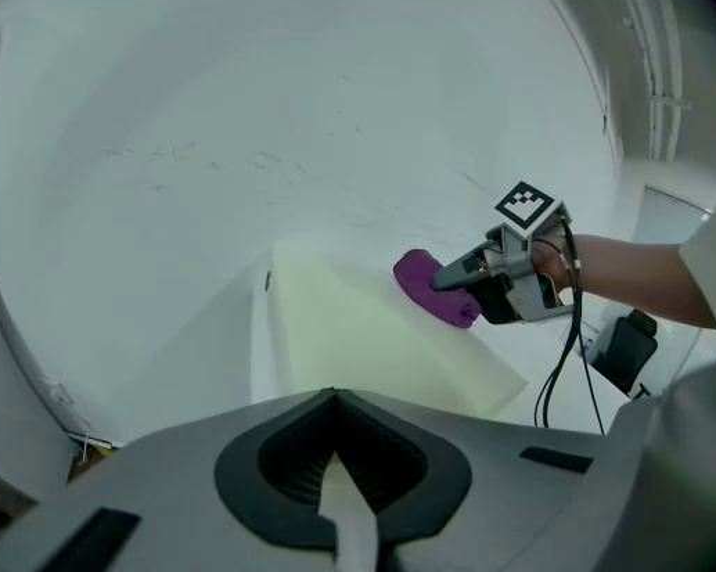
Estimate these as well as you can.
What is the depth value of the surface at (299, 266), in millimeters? 287 millimeters
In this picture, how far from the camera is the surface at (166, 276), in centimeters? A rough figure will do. 27 centimeters
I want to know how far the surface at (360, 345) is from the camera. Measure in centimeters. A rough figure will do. 16 centimeters
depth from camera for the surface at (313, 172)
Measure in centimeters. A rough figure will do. 31 centimeters
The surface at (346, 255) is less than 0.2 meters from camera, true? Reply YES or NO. NO
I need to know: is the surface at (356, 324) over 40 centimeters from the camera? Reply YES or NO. NO
